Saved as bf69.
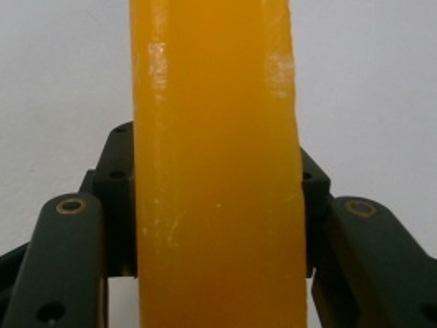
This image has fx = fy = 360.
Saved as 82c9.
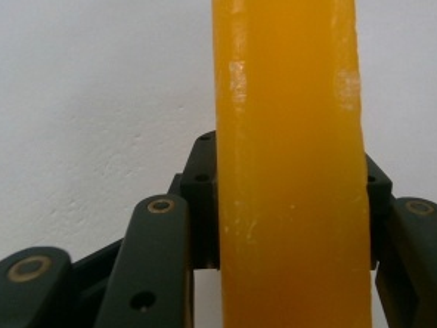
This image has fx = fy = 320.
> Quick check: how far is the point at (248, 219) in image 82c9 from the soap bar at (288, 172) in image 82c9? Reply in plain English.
Estimated: 14 millimetres.
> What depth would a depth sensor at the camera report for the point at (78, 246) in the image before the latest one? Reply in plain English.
The depth is 63 millimetres.
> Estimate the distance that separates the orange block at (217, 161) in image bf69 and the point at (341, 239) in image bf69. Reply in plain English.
Around 28 millimetres, point to point.
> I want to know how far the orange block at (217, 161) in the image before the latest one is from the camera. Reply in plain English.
It's roughly 74 millimetres from the lens.
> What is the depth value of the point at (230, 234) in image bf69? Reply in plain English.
Depth: 74 millimetres.
